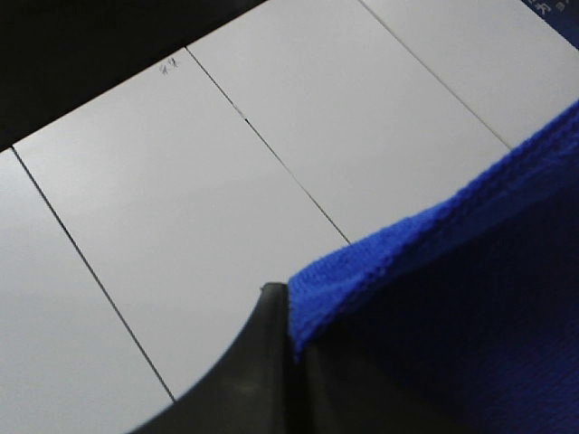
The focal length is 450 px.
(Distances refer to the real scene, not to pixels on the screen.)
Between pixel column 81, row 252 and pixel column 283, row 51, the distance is 573 mm.
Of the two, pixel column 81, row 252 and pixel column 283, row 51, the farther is pixel column 283, row 51.
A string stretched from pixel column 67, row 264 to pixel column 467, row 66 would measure 894 mm.
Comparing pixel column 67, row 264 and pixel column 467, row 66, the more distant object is pixel column 467, row 66.
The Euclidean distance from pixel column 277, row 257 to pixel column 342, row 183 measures 193 mm.
